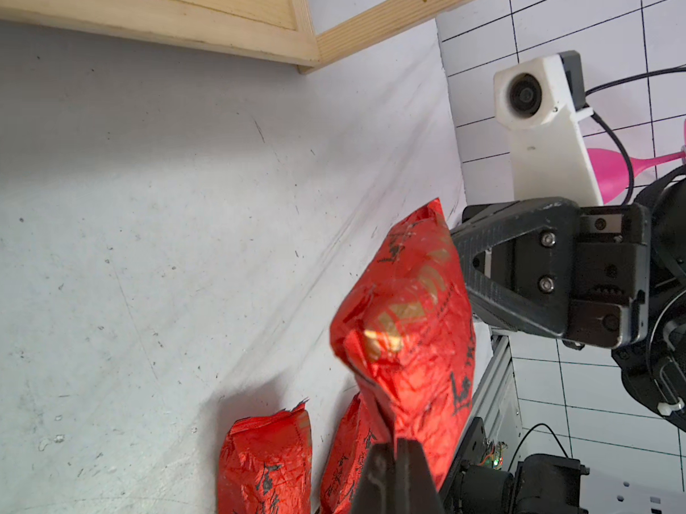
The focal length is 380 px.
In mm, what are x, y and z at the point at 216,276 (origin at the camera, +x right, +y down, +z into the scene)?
(-74, 11, 241)

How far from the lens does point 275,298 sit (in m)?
0.28

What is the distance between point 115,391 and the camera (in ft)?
0.65

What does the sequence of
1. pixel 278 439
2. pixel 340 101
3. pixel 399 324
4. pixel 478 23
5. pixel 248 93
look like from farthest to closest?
pixel 478 23 → pixel 340 101 → pixel 248 93 → pixel 278 439 → pixel 399 324

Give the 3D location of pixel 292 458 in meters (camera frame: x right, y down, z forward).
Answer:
(-0.028, 0.111, 0.236)

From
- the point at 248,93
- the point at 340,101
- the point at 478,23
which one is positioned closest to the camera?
the point at 248,93

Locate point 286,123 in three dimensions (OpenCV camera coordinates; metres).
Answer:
(-0.041, -0.095, 0.293)

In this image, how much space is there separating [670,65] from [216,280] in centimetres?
59.3

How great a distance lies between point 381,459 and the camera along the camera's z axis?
0.281ft

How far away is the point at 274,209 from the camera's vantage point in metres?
0.28

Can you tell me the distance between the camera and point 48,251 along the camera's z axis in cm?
17.9

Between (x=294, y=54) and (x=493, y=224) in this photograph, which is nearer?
(x=493, y=224)

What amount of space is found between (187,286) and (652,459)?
78.7 centimetres

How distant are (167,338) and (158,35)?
0.472 feet

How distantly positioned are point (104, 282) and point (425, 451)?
0.554 feet

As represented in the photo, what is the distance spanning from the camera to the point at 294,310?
289 millimetres

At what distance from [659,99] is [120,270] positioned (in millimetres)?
623

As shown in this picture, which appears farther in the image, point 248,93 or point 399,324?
point 248,93

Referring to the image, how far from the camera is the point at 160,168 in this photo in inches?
8.55

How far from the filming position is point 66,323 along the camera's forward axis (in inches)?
7.18

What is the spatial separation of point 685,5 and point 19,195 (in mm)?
667

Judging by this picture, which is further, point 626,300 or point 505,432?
point 505,432

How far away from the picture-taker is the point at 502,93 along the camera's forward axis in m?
0.17
